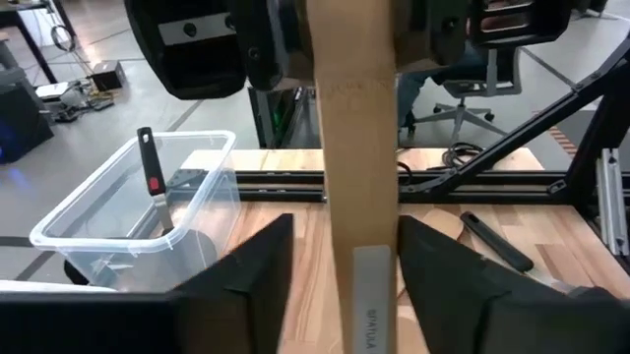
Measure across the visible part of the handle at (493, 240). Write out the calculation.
Real size ~ 12.3 cm
Edge pixels: (461, 215), (529, 269)
Size in the image = sqrt((529 - 461)**2 + (269 - 215)**2) = 87 px
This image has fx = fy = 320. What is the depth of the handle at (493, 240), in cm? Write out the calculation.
Depth = focal length * real size / size in the image = 320 * 12.3 / 87 = 45.2 cm
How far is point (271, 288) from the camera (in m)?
0.075
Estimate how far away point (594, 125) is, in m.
0.504
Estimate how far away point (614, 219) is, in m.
0.470
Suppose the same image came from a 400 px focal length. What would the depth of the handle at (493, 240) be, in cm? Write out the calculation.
Depth = focal length * real size / size in the image = 400 * 12.3 / 87 = 56.6 cm
